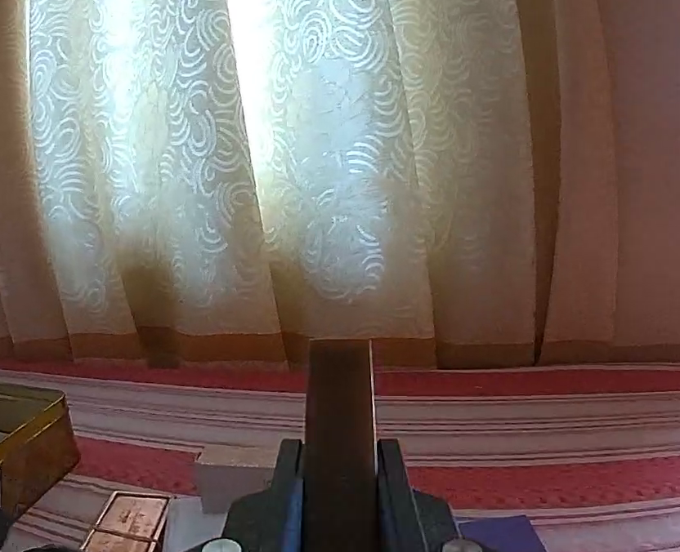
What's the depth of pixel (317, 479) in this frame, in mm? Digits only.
102
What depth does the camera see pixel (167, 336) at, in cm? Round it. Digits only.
53
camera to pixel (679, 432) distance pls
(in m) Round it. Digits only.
0.33
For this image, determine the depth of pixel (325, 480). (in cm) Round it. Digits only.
10
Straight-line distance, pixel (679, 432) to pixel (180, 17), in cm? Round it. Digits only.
58
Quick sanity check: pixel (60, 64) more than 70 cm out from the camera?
nope
